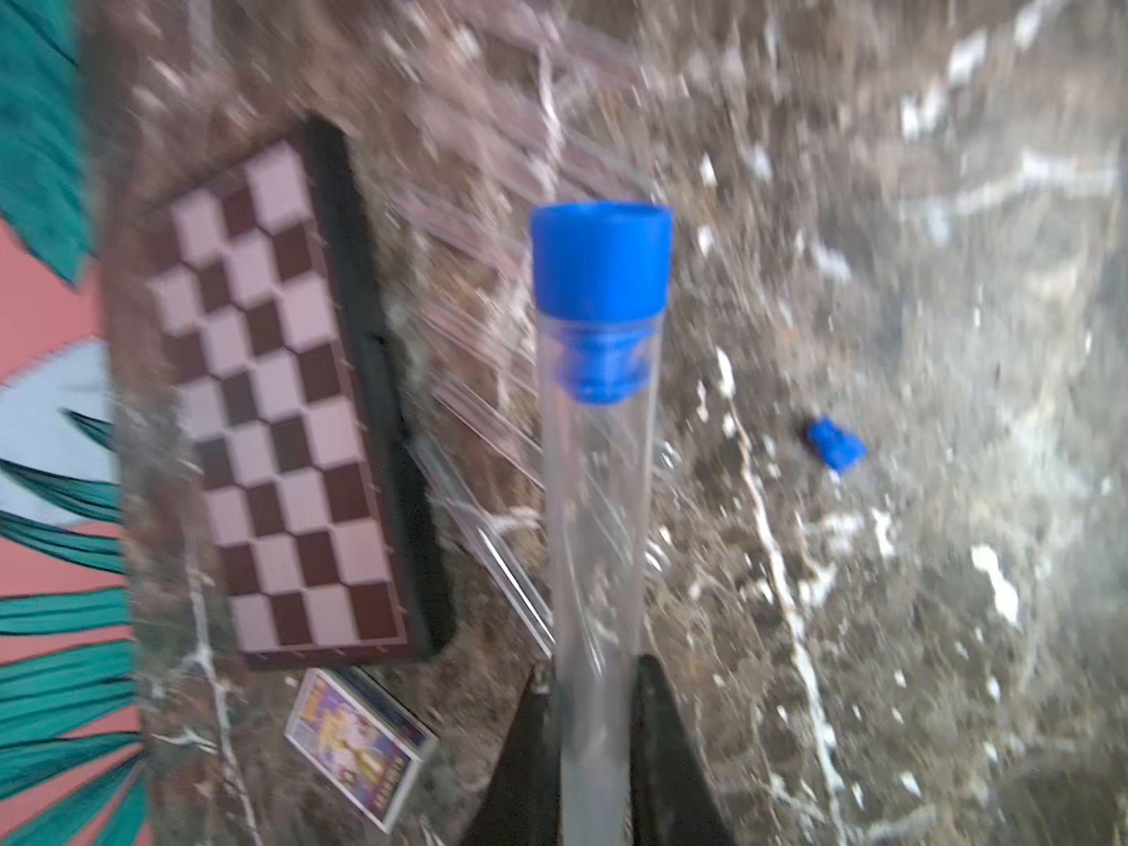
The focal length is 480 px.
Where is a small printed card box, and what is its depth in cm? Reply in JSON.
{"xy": [360, 748], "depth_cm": 28.8}
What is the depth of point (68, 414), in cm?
37.5
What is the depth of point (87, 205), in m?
0.38
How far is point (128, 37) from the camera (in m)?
0.33
